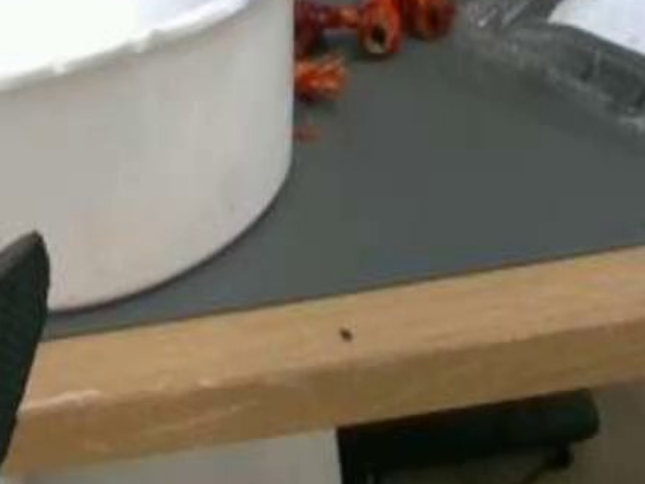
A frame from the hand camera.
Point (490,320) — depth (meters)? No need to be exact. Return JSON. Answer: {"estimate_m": 0.25}
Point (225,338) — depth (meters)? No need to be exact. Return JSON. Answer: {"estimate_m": 0.26}
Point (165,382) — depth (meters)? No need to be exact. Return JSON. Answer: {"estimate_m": 0.25}
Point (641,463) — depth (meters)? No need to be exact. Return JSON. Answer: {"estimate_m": 1.26}
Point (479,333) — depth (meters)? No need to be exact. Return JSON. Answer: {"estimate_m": 0.25}
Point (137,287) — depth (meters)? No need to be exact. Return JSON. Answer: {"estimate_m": 0.28}
